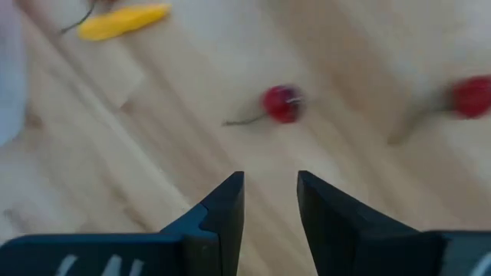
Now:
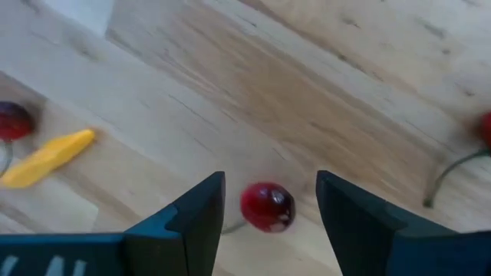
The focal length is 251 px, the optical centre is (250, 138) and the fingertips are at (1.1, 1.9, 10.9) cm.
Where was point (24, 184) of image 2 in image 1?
[94, 38]
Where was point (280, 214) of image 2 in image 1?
[289, 112]
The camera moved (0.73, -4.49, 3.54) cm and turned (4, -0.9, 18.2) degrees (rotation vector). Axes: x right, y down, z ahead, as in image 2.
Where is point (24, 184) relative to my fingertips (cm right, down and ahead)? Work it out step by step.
Match in image 1: (94, 38)
Lens distortion: small
Corrected for the turn = (94, 38) rotated by (-4, 0.9, -18.2) degrees = (82, 109)
Shift in y = 109 − 184 = -75 px
Pixels from centre = 109 − 138 = -29 px
Depth = (focal length × move down − pixels from centre × move ahead) ÷ shift = (251 × (-4.49) − (-29) × 3.54) ÷ (-75) = (-1126.99 − (-102.66)) ÷ (-75) = -1024.33 ÷ (-75) = 13.7 cm
Right of the camera ≈ -12.5 cm
Down from the camera ≈ 2.5 cm
Offset = (right, down, depth) − fingertips = (-12.5, 2.5, 13.7) − (1.1, 1.9, 10.9) = (-13.6, 0.6, 2.8) cm
Would the fingertips close on that exact spot? no
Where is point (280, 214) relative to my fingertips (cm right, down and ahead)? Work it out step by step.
Match in image 1: (289, 112)
Lens distortion: small
Corrected for the turn = (289, 112) rotated by (-4, 0.9, -18.2) degrees = (285, 118)
Shift in y = 118 − 214 = -96 px
Pixels from centre = 118 − 138 = -20 px
Depth = (focal length × move down − pixels from centre × move ahead) ÷ shift = (251 × (-4.49) − (-20) × 3.54) ÷ (-96) = (-1126.99 − (-70.8)) ÷ (-96) = -1056.19 ÷ (-96) = 11.0 cm
Right of the camera = (x − centre x) × depth ÷ focal length = (280 − 250) × 11.0 ÷ 251 = 1.3 cm
Down from the camera = (y − centre y) × depth ÷ focal length = (214 − 138) × 11.0 ÷ 251 = 3.3 cm
Offset = (right, down, depth) − fingertips = (1.3, 3.3, 11.0) − (1.1, 1.9, 10.9) = (0.2, 1.4, 0.1) cm
Would the fingertips close on that exact spot? maybe
